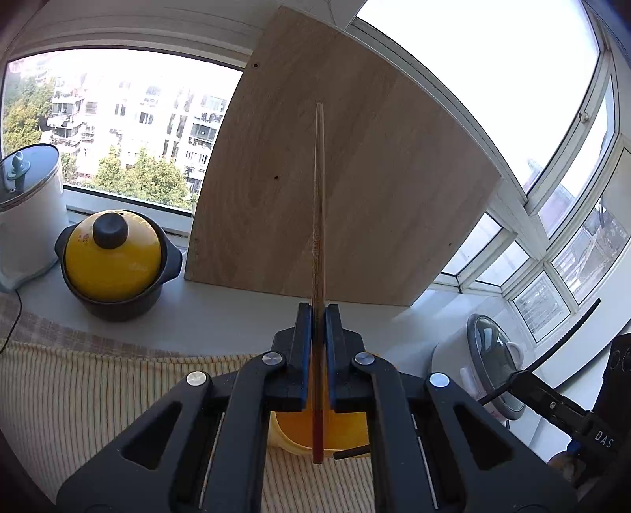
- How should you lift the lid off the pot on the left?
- Grip the round black knob on top and lift it straight up.
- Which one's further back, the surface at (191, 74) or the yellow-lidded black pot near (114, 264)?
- the surface at (191, 74)
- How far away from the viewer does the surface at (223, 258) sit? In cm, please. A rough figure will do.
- 34 cm
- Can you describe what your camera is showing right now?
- My gripper is around a thin, upright wooden piece above a striped cloth, with a large wooden board, a black pot with a yellow lid and white lidded appliances near bright windows.
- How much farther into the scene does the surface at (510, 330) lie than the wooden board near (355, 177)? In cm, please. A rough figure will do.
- 58 cm
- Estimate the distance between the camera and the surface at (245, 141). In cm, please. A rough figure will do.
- 24 cm
